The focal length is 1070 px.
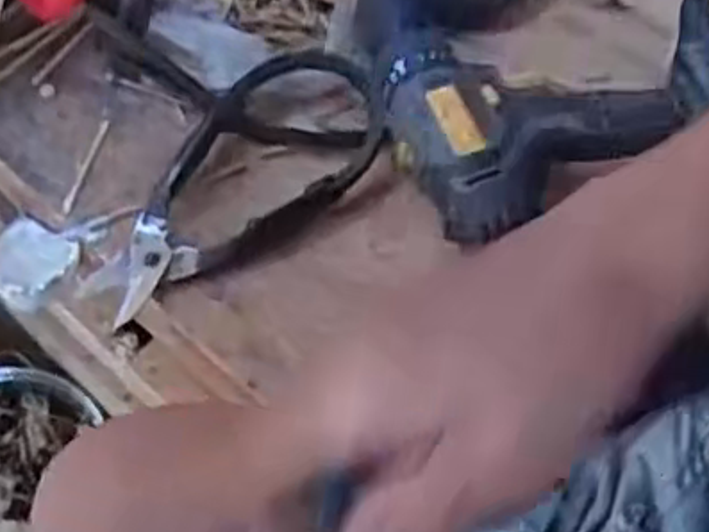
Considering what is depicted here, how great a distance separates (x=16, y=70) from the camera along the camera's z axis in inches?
26.85

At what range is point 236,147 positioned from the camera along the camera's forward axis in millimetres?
663

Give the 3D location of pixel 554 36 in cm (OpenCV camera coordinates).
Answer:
(12.8, -14.9, 72.1)

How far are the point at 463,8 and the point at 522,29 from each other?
1.67 inches

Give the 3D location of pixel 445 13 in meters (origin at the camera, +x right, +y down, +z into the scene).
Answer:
(0.059, -0.167, 0.729)

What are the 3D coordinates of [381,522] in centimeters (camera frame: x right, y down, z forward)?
(0.6, 6.3, 26.4)

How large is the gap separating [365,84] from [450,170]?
113mm

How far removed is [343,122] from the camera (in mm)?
679

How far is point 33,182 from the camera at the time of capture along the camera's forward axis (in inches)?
25.69

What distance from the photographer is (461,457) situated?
0.861ft

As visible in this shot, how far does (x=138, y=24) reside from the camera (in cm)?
68.2

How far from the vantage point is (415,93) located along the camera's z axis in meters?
0.636

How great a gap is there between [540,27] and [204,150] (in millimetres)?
238

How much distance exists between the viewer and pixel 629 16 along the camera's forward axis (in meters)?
0.735

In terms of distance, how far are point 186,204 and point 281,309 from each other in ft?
0.300

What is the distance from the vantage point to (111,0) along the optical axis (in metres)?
0.683
